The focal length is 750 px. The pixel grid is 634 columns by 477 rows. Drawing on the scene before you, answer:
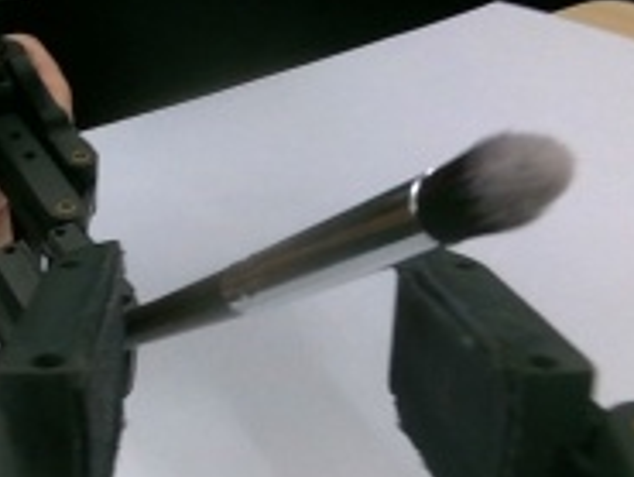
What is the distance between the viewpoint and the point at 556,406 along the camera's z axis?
74 mm

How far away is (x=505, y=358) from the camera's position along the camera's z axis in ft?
0.248

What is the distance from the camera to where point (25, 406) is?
0.242ft

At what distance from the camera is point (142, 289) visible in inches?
13.69

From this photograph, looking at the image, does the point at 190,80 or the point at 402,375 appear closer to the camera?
the point at 402,375

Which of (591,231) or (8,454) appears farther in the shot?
(591,231)

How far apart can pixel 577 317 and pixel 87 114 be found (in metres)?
0.658

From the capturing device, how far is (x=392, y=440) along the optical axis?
0.262m

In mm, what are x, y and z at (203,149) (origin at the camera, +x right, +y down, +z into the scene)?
(-72, -56, 468)

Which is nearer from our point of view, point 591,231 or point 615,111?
point 591,231

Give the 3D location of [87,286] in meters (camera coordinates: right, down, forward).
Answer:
(-0.030, 0.006, 0.094)

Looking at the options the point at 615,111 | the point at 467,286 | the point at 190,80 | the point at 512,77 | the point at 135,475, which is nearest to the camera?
the point at 467,286

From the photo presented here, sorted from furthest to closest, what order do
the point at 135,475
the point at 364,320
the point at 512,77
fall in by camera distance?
the point at 512,77 > the point at 364,320 > the point at 135,475

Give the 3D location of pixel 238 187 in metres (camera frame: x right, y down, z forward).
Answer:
(-0.046, -0.029, 0.423)

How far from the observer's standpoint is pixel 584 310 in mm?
309

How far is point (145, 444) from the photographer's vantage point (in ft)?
0.881

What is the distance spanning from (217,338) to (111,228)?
0.121 meters

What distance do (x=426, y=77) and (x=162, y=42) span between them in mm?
419

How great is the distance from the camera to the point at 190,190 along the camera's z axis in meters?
0.425

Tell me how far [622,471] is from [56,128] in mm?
180

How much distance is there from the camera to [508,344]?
7.8cm

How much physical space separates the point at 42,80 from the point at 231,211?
0.626ft

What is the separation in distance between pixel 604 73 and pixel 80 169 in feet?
1.238
